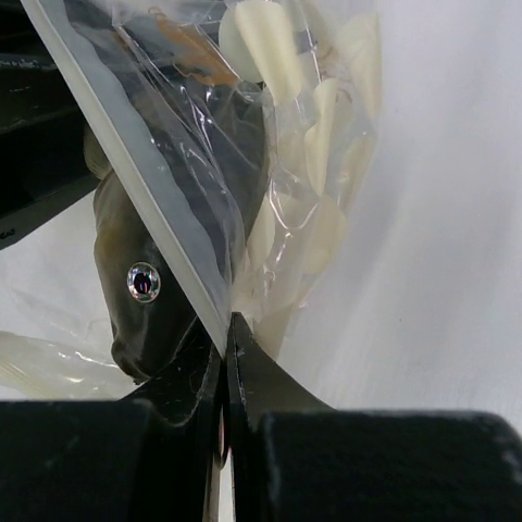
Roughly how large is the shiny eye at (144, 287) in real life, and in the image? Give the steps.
Actual size ≈ 1.2 cm
Edge pixels: (144, 262), (144, 302)
Size in the image = 302 - 262 = 40 px
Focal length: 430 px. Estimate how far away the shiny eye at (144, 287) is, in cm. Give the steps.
Distance from the camera = focal length * actual size / size in the image = 430 * 1.2 / 40 = 12.9 cm
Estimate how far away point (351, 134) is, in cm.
24.2
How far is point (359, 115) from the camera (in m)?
0.245
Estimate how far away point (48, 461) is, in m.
0.031
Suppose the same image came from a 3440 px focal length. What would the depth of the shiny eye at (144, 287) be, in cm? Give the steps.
Distance from the camera = focal length * actual size / size in the image = 3440 * 1.2 / 40 = 103.2 cm
